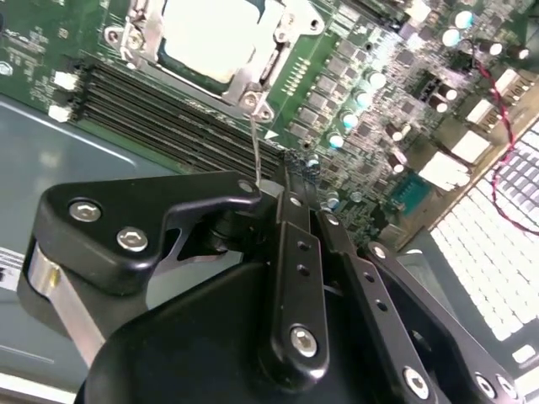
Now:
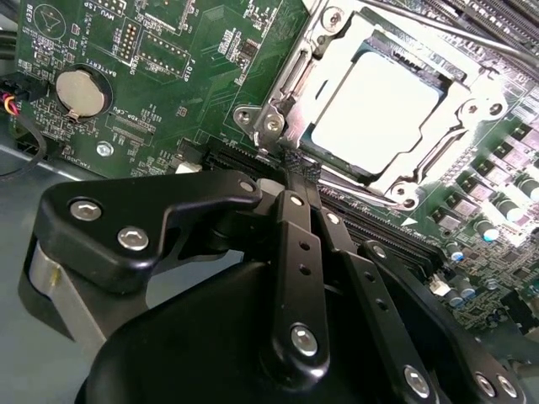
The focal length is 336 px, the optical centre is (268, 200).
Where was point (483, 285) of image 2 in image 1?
[351, 199]
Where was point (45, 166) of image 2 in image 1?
out of view
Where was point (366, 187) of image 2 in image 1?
[221, 97]
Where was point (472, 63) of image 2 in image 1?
out of view
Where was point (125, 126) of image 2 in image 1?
[19, 47]
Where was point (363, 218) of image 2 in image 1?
[228, 130]
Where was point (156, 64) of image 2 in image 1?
out of view
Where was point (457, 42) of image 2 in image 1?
out of view
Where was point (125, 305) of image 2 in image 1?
on the gripper
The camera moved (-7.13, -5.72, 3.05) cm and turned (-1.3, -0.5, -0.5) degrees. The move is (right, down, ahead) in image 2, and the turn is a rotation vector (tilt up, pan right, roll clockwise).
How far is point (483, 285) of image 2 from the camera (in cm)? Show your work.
Match in image 1: (351, 199)
Lens distortion: small
Corrected for the turn = (351, 199) rotated by (1.3, 0.5, 0.5) degrees = (354, 192)
Shift in x = 354 - 483 = -129 px
Pixels from centre = 354 - 268 = 86 px
Depth = (focal length × move right - pixels from centre × move ahead) / shift = (336 × (-7.13) - 86 × 3.05) / (-129) = (-2395.68 - 262.3) / (-129) = -2657.98 / (-129) = 20.6 cm
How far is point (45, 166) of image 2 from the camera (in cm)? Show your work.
Match in image 1: out of view, so can't triangulate
Depth ≈ 15.7 cm
